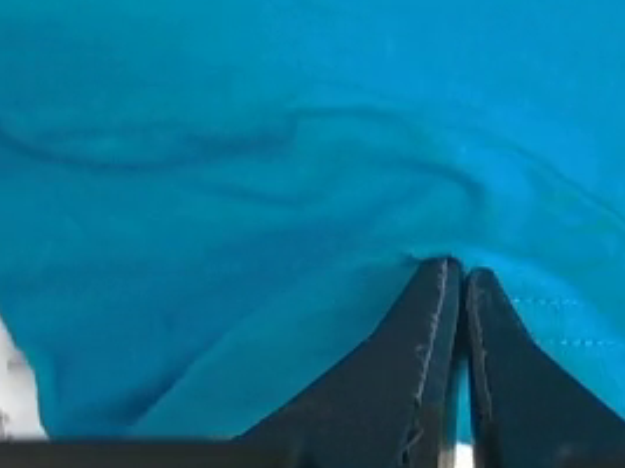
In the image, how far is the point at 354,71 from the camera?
0.197m

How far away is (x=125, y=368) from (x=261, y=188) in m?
0.046

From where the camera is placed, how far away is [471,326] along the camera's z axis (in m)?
0.114

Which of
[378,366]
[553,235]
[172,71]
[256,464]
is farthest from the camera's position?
[553,235]

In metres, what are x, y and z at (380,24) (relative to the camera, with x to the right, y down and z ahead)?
(0.015, -0.045, 0.196)

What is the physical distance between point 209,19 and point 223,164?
30mm

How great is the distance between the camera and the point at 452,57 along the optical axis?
200 millimetres

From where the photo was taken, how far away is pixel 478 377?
0.095m

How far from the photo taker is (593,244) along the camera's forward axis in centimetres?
21.4

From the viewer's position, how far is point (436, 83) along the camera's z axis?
7.90 inches

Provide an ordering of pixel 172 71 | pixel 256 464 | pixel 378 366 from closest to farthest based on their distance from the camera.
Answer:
pixel 256 464
pixel 378 366
pixel 172 71

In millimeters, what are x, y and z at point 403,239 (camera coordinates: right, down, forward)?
(21, 1, 206)

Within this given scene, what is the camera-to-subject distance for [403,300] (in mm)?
123

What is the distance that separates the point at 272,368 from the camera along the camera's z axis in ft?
0.649

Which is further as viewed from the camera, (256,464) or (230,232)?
(230,232)

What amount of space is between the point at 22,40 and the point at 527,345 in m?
0.124

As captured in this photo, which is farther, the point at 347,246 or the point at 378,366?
the point at 347,246

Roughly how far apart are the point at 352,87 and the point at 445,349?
0.101m

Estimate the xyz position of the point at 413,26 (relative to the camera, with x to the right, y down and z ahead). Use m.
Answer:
(0.022, -0.045, 0.197)

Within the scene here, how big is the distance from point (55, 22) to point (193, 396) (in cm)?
7.9

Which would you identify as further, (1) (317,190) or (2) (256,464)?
(1) (317,190)

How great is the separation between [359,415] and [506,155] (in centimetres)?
13.2

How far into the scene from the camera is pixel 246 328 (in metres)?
0.200
